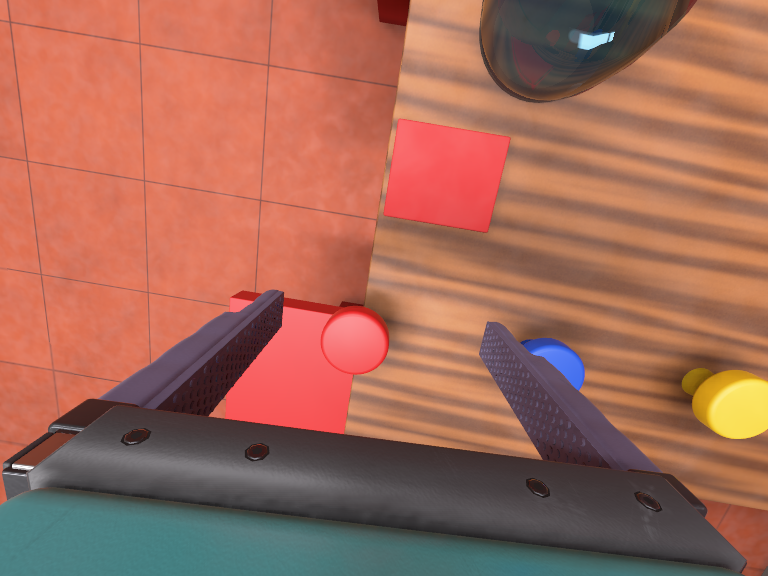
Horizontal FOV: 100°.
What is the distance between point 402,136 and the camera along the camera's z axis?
0.255 metres

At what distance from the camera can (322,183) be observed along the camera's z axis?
101.1cm

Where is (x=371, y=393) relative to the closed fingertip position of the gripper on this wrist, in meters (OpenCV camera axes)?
(-0.012, 0.082, 0.114)

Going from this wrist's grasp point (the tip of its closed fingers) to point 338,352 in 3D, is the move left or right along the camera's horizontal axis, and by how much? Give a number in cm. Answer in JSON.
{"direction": "left", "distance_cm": 3.7}

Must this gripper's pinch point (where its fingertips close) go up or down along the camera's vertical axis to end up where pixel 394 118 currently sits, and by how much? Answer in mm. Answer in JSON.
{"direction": "up", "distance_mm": 157}

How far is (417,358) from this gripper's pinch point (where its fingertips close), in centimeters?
11.6

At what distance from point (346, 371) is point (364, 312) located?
0.173 feet

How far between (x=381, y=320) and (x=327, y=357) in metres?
0.053

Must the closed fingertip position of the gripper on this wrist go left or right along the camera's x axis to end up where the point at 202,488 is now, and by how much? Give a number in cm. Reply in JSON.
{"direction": "left", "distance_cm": 3.2}

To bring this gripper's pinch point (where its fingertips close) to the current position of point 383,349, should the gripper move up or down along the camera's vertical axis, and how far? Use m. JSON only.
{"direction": "down", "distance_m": 0.026}

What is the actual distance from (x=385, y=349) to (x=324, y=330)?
0.051 meters

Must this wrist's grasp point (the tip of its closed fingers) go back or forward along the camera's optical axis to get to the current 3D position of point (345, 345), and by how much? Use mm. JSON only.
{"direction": "forward", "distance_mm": 52}

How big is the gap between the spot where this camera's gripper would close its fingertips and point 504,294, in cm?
13.6

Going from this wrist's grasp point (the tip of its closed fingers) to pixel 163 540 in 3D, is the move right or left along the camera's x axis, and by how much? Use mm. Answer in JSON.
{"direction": "left", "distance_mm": 32}

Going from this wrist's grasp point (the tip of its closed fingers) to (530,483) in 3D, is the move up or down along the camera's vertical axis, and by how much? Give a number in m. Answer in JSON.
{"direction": "down", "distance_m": 0.018}

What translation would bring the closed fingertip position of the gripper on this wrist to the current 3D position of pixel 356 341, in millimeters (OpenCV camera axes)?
(-22, 20, 51)

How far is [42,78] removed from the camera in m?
0.969

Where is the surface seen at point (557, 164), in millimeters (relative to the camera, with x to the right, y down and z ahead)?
(139, -99, 259)

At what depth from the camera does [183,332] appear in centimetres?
116.7

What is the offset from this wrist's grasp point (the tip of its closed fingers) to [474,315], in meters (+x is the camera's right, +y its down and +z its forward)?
(0.083, 0.002, 0.088)
